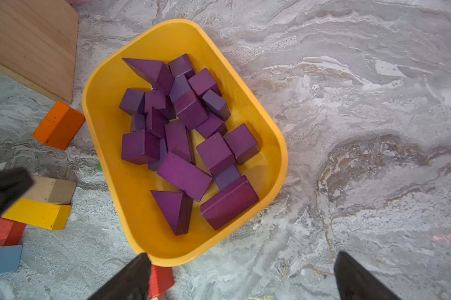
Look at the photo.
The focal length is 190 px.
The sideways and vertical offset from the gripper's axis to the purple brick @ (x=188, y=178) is 5.9cm to the left and 2.8cm down.
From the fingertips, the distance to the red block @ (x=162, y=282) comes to 14.4cm.
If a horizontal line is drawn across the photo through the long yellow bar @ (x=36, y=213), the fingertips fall below it.
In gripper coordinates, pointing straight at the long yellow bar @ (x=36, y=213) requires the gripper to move down.
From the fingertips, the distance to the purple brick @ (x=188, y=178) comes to 13.3cm.
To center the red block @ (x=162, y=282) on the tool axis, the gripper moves 8.0cm to the left and 10.6cm down.
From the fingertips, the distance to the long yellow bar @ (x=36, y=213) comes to 31.0cm.
